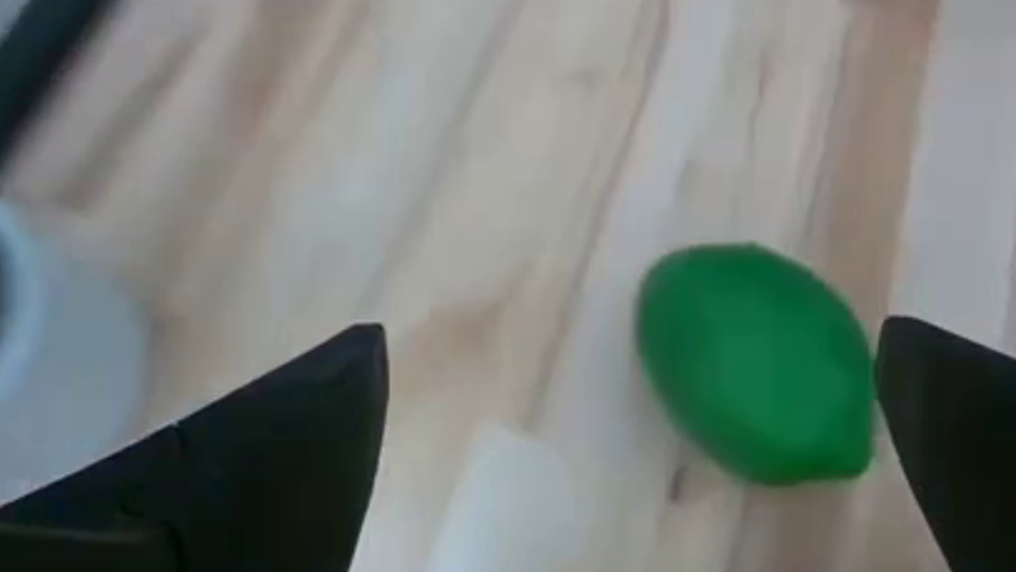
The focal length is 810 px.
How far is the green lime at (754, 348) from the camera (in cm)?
25.4
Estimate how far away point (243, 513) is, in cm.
6.8
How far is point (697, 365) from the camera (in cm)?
24.3
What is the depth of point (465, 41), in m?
0.357
